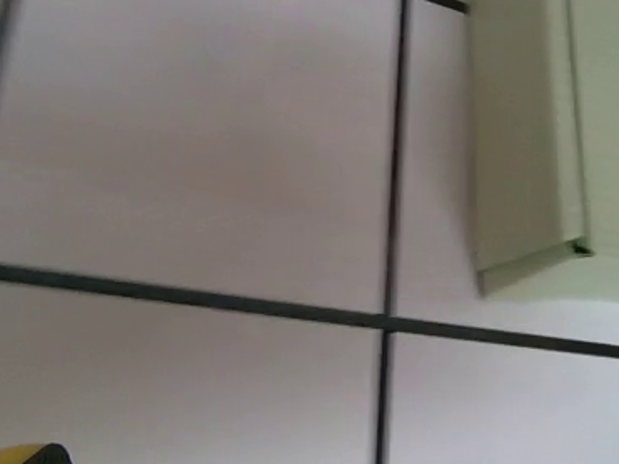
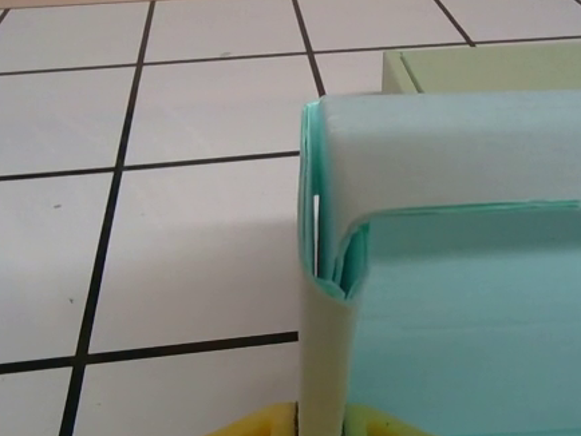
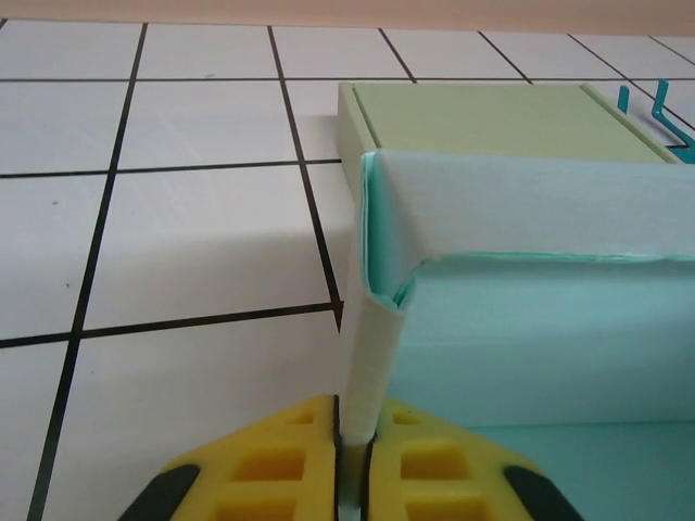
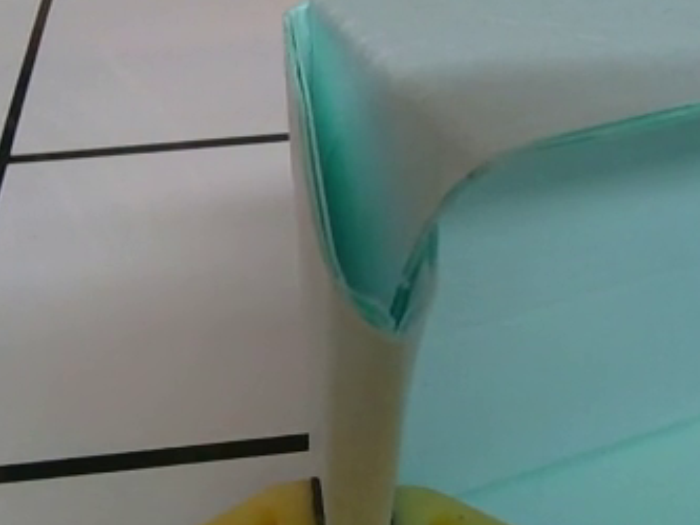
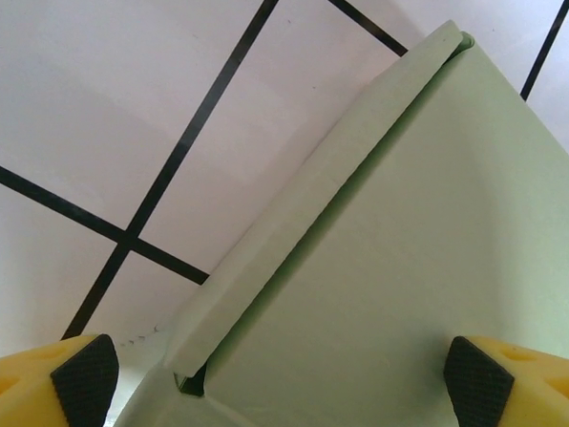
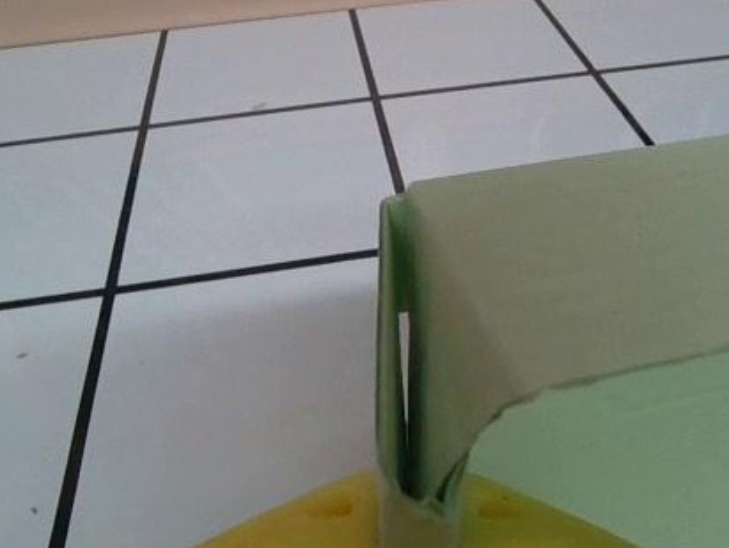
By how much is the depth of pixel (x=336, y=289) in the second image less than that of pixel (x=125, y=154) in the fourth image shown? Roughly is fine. 17cm
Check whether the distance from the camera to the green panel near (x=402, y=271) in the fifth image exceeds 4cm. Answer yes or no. Yes
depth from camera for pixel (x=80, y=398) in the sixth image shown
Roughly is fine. About 20cm
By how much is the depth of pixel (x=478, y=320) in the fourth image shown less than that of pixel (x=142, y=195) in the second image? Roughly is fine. 11cm
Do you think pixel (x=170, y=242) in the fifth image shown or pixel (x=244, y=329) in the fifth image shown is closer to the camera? Pixel (x=244, y=329) in the fifth image shown
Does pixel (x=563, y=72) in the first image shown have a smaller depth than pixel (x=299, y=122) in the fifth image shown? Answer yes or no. No
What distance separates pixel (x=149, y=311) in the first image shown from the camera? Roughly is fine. About 15cm
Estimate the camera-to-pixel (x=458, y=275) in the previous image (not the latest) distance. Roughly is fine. About 9cm
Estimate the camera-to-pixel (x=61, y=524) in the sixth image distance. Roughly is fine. About 17cm
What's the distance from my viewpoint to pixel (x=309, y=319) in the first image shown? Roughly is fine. About 16cm
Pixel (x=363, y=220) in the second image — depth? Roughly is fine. About 6cm
